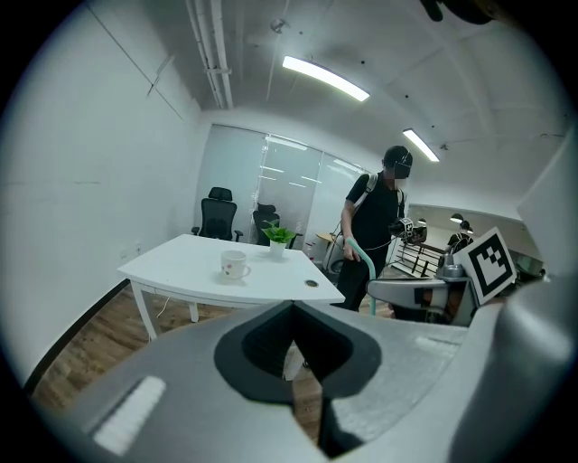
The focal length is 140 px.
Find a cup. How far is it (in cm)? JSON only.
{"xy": [233, 260], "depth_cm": 45.7}
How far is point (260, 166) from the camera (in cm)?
226.4
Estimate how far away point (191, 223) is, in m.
2.14
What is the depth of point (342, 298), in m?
0.51
